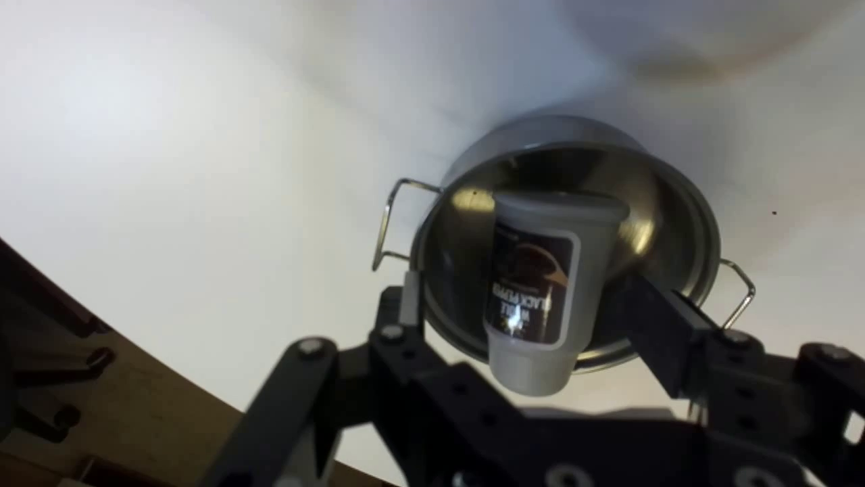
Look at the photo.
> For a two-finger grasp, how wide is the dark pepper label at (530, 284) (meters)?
It's about 0.026 meters across.
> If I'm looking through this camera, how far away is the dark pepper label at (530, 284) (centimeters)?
Its depth is about 15.9 centimeters.
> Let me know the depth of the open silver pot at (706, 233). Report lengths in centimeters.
15.0 centimeters from the camera.
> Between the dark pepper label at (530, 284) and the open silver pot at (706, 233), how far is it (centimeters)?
I get 5.5 centimeters.
